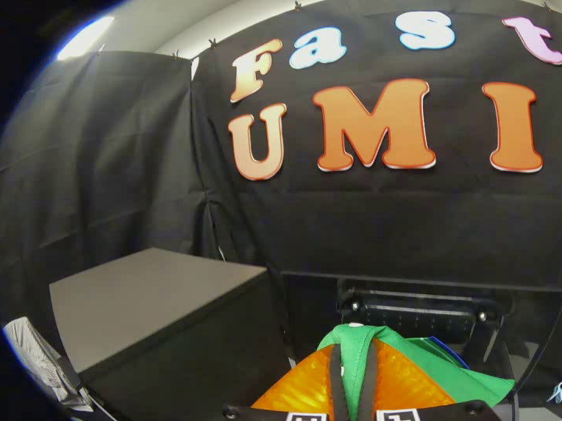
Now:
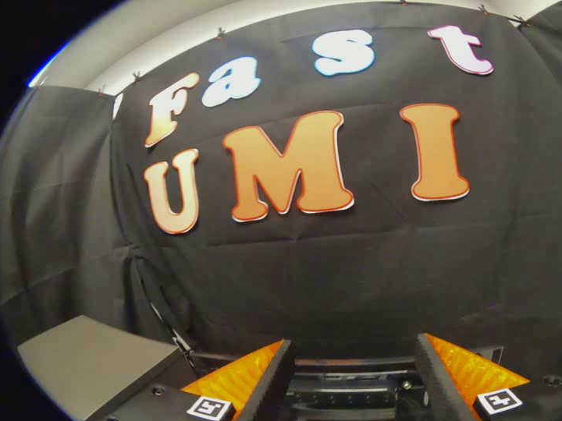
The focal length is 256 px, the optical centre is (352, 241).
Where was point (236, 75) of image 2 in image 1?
[322, 42]
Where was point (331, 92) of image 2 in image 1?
[415, 64]
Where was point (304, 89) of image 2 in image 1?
[389, 59]
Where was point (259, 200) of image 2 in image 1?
[345, 152]
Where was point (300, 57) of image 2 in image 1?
[384, 31]
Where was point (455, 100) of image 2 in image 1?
[531, 83]
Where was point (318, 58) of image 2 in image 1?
[401, 33]
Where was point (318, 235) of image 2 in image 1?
[398, 189]
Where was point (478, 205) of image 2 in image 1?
[549, 181]
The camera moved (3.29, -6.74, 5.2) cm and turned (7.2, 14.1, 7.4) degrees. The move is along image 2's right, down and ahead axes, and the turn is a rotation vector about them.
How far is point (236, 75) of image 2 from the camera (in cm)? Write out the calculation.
Same point in image 1: (322, 42)
Lens distortion: too large to triangulate
Depth by eye ≈ 68.7 cm
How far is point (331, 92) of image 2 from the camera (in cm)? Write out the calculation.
Same point in image 1: (415, 64)
Lens distortion: too large to triangulate
Depth by eye ≈ 65.8 cm
